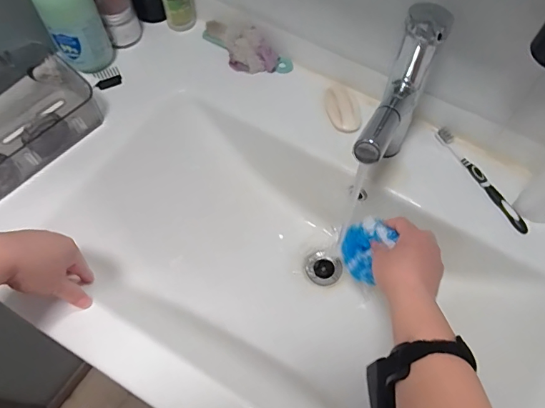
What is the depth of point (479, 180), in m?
0.56
